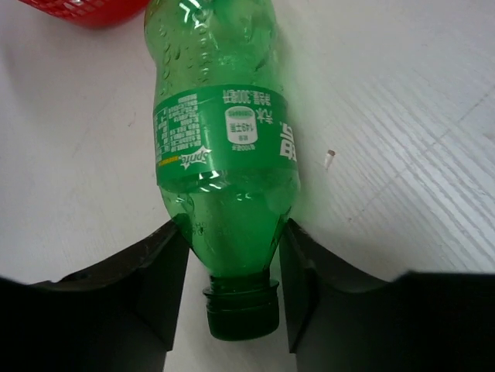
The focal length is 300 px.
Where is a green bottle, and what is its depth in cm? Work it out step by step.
Position in the image: (220, 116)
Endpoints: (156, 173), (296, 161)
Size in the image = √((296 − 156)² + (173 − 161)²) = 141 px
True size ≈ 5.9 cm
Depth = focal length × true size ÷ size in the image = 300 × 5.9 ÷ 141 = 12.6 cm
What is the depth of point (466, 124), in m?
0.122
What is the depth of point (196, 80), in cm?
12.0
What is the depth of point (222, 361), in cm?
16.2
